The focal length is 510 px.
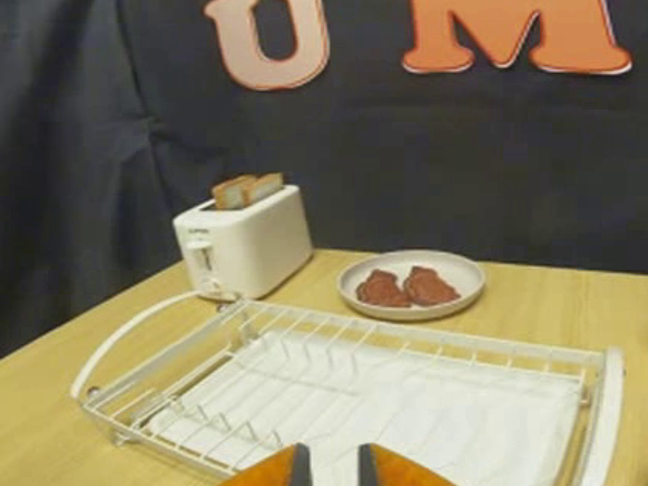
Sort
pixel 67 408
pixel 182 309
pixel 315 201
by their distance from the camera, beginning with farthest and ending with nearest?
pixel 315 201, pixel 182 309, pixel 67 408

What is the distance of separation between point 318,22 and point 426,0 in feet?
0.634

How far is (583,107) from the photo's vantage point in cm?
63.3

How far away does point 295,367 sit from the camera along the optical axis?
534 mm

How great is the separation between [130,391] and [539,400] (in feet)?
1.439

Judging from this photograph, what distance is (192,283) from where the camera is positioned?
77.1 centimetres

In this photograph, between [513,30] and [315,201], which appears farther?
[315,201]

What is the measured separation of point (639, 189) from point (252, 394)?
613 mm

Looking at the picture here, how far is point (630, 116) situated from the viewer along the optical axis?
0.601m

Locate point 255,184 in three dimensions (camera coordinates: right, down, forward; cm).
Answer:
(-9.9, -9.8, 72.1)

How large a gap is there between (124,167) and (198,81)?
0.889 ft

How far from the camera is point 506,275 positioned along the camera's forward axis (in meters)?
0.690

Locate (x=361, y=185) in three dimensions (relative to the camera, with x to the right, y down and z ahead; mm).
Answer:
(66, -115, 875)

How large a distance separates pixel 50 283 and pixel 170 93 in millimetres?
539

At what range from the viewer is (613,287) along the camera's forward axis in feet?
2.010

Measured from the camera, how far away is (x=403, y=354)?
526mm

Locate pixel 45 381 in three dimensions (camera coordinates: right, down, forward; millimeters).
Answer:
(-361, 200, 560)

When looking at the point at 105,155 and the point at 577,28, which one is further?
the point at 105,155

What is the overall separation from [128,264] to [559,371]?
0.947 m

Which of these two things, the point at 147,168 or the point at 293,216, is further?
the point at 147,168

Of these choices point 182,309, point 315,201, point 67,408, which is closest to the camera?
point 67,408

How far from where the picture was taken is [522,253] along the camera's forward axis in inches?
30.16

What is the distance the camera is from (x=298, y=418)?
0.458m
